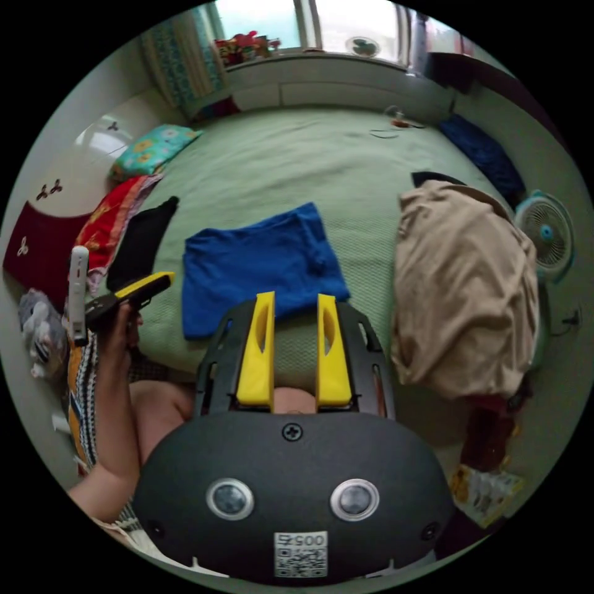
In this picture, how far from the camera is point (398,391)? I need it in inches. 11.8 in.
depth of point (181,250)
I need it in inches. 17.8 in.
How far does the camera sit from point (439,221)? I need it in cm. 22.9 cm.
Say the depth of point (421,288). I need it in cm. 24.3 cm.
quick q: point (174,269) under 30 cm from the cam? Nope.
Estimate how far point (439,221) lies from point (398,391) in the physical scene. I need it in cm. 34.0 cm.
